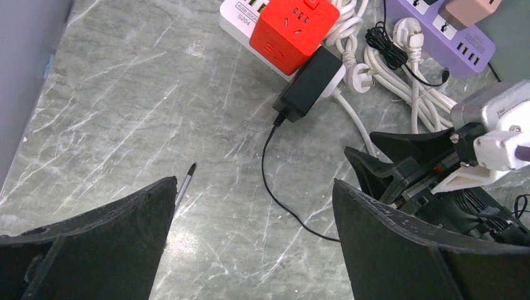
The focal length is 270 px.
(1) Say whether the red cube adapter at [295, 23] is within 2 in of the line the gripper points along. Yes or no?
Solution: Yes
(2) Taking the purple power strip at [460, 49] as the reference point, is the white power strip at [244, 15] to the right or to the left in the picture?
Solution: Left
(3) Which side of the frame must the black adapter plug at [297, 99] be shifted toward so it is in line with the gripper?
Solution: Left
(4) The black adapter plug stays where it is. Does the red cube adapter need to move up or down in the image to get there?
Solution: Down
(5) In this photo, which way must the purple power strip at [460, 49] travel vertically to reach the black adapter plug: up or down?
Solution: Down
